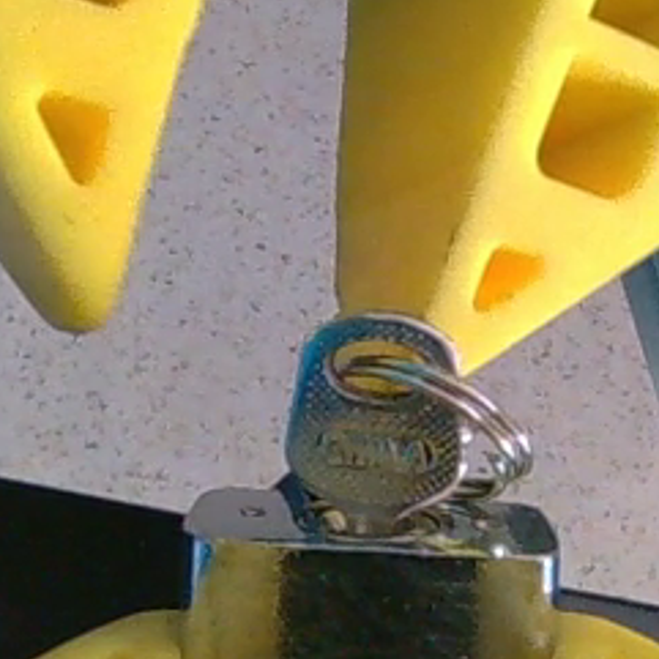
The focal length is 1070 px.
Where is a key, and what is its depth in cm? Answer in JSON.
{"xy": [375, 447], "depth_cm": 8.3}
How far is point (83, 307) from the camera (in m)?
0.076
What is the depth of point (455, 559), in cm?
7.9
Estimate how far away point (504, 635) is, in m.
0.080
